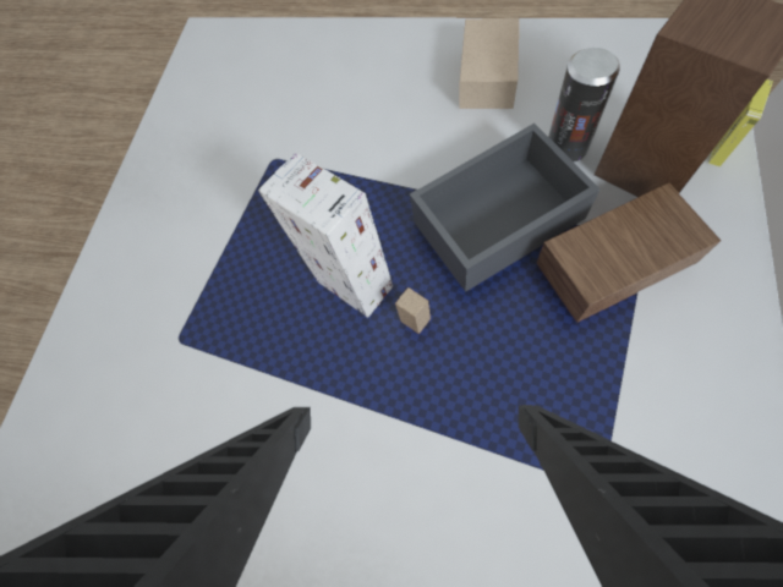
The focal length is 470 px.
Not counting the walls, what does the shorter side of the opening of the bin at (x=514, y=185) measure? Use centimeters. 10.0 cm
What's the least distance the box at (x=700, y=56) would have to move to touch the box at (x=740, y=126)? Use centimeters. 1.2 cm
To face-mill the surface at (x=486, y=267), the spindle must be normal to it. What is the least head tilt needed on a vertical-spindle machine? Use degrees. 90 deg
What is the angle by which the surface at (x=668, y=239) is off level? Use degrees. 0 deg
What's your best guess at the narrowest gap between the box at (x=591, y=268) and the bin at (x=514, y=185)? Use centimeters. 1.6 cm
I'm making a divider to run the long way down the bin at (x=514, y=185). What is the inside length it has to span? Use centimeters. 15.9 cm
